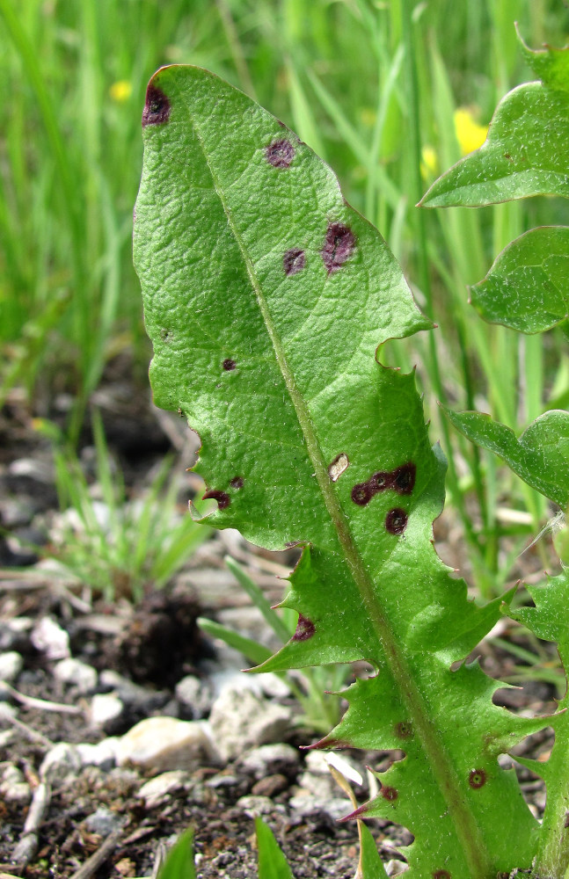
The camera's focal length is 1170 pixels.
the clump of grass at [120, 526] width (real) - 51 mm
the white stone at [166, 744] major axis length - 22 mm
camera-nearest of the clump of grass at [120, 526] and the white stone at [166, 744] - the white stone
depth to the green leaf at [235, 640] - 269 mm
the green leaf at [235, 640] / the clump of grass at [120, 526] distance - 82 mm
